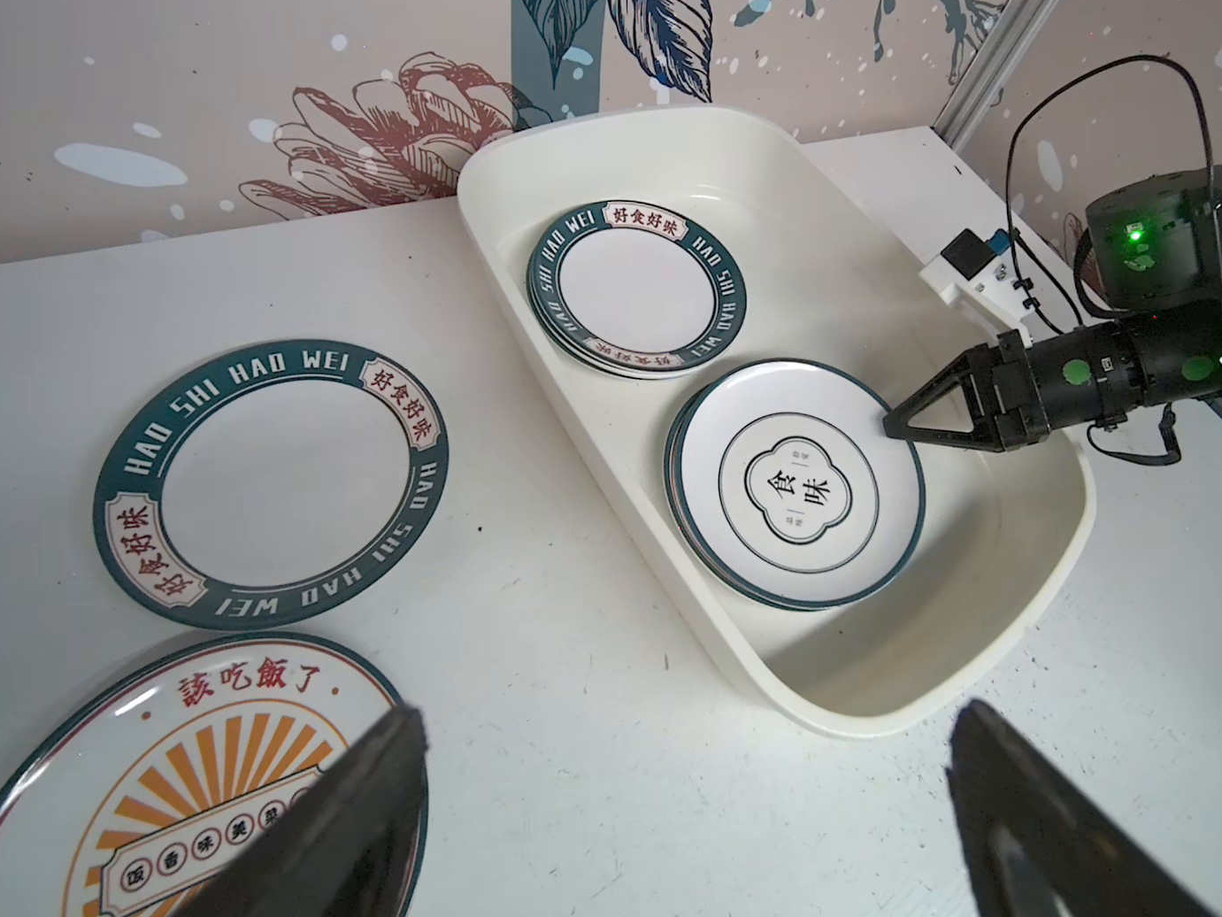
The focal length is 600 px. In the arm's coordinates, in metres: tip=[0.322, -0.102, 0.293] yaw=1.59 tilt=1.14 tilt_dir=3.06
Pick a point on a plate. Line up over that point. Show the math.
Plate: at (344, 468)
Spot straight below the gripper: (555, 843)
Gap right in the picture ≈ -0.156 m
Gap up in the picture ≈ 0.182 m
Picture right, in the arm's axes = (cos(yaw), sin(yaw)) = (cos(1.59), sin(1.59)) = (-0.019, 1.000)
Picture up, in the arm's axes = (-sin(yaw), cos(yaw)) = (-1.000, -0.019)
Move = gap right · picture right + gap up · picture up = -0.156 · (-0.019, 1.000) + 0.182 · (-1.000, -0.019) = (-0.179, -0.159) m
Goal = tip + move = (0.322, -0.102) + (-0.179, -0.159) = (0.143, -0.261) m
Distance to move = √((-0.179)² + (-0.159)²) = 0.239 m
Lined up to begin with (within 0.02 m)? 0.239 ≥ 0.02, so no
